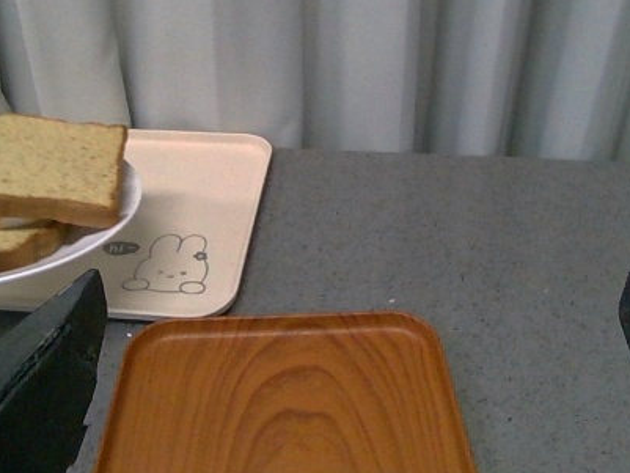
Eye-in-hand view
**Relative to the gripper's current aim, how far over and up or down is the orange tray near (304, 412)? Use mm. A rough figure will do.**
Left by 6 millimeters, down by 280 millimeters

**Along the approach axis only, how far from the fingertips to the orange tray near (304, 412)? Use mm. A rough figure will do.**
Around 185 millimeters

